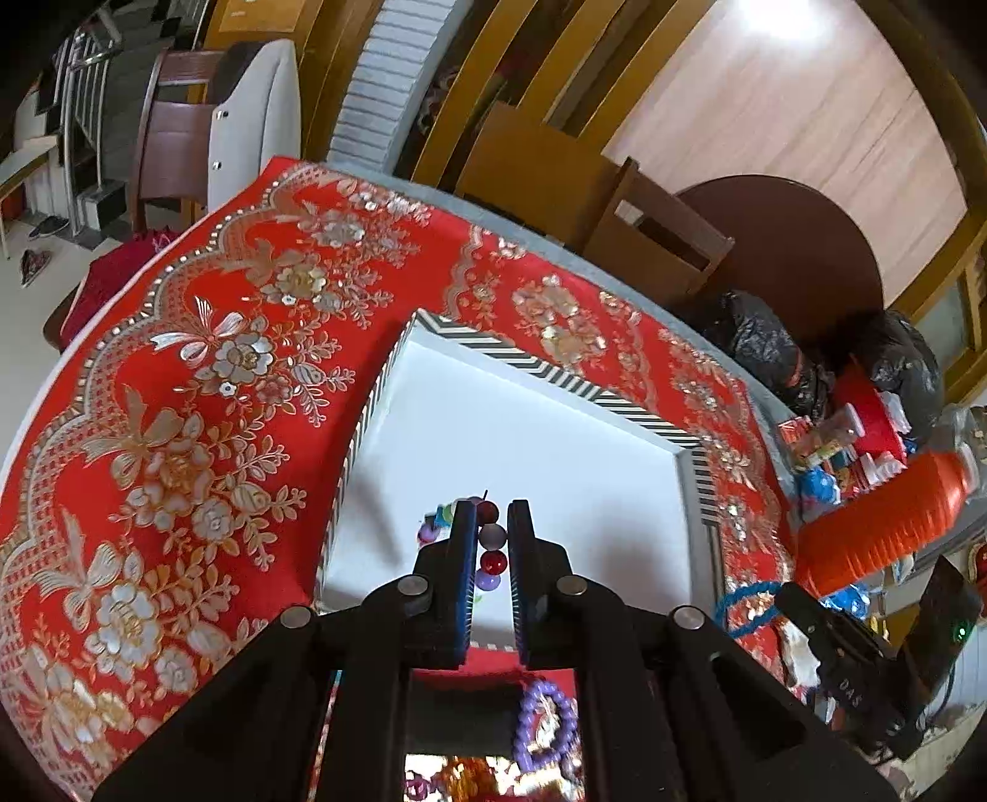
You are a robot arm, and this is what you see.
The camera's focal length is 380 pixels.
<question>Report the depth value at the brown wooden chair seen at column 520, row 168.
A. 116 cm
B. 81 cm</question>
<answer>B. 81 cm</answer>
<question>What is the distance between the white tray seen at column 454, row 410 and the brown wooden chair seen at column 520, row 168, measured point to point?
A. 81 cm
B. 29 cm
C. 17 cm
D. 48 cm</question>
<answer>A. 81 cm</answer>
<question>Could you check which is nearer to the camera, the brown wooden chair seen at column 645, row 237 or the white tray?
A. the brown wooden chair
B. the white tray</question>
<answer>B. the white tray</answer>
